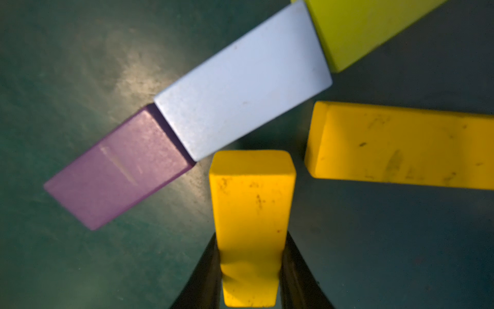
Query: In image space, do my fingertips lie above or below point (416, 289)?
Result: Above
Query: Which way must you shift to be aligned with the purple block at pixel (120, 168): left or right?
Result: Left
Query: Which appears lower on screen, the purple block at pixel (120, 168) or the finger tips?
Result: The finger tips
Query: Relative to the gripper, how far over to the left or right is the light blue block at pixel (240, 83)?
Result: Left by 3 millimeters
